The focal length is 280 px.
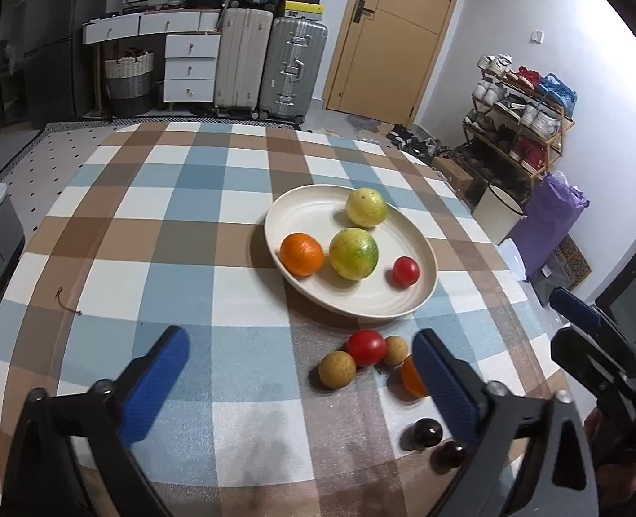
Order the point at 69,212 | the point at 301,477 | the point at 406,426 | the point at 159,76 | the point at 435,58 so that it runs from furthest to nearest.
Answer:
the point at 435,58 > the point at 159,76 > the point at 69,212 > the point at 406,426 > the point at 301,477

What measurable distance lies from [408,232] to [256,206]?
196 millimetres

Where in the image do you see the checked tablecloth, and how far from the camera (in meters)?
(173, 238), 0.259 meters

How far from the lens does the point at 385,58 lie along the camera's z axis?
1.87m

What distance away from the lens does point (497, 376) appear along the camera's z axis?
243 millimetres

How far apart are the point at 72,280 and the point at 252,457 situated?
226 mm

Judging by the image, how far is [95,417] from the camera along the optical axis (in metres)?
0.05

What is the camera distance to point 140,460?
0.12 metres

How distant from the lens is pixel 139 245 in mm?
241

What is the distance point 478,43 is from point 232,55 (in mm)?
1923

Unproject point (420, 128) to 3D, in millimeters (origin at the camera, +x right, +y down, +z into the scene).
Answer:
(1022, -1263, 2369)

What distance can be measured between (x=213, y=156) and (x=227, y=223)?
161 millimetres

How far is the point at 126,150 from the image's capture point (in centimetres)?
34.9

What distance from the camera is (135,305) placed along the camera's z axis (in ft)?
0.65

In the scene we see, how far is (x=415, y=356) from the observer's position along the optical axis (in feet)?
0.35

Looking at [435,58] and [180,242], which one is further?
[435,58]

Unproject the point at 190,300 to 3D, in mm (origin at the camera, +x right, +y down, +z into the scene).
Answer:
(-110, 37, 220)

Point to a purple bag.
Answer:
(550, 220)

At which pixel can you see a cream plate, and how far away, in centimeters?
(299, 214), 32.6 centimeters

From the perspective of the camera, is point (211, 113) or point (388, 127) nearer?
point (211, 113)

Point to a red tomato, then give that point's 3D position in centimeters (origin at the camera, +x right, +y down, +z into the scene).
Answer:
(405,272), at (9.2, 1.5, 27.9)

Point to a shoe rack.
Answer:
(519, 117)
